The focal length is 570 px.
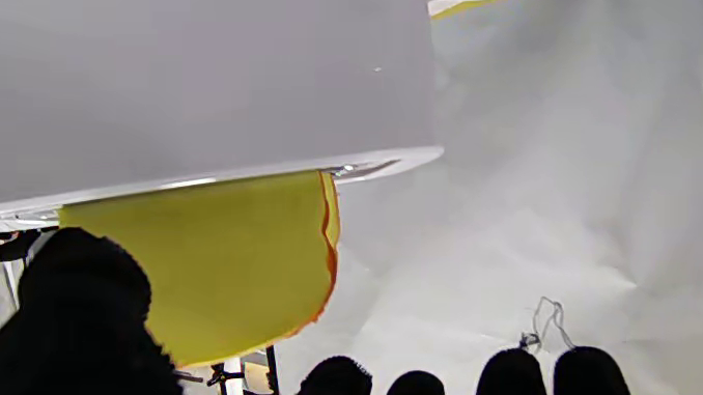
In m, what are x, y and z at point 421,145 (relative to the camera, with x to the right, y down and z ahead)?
(0.027, -0.020, 0.219)

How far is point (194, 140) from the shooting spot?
19.7 centimetres

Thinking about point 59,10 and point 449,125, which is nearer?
point 59,10

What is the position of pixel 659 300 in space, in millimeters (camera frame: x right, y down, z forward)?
(400, 133, 723)

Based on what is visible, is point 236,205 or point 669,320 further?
point 669,320

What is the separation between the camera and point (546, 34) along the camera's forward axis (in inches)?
29.92

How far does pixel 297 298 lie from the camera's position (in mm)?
233

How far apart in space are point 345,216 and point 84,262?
89.5cm

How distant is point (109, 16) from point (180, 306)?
4.19 inches

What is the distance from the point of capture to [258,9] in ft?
0.65

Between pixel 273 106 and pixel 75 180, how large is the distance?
0.07 meters

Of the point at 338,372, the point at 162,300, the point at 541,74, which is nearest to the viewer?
the point at 338,372

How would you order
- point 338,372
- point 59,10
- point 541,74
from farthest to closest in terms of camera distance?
1. point 541,74
2. point 59,10
3. point 338,372

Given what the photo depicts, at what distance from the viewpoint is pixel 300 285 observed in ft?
0.77

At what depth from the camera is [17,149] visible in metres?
0.19

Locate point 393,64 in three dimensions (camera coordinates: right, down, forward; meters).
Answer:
(0.016, -0.050, 0.214)

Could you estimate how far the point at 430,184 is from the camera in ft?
2.90

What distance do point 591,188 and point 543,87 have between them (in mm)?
152

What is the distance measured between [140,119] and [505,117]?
2.243 ft

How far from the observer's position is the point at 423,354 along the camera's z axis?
0.93m

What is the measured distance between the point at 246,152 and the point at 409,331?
0.78 metres

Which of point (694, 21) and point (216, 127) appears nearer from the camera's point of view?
point (216, 127)

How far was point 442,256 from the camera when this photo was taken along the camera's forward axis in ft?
2.90
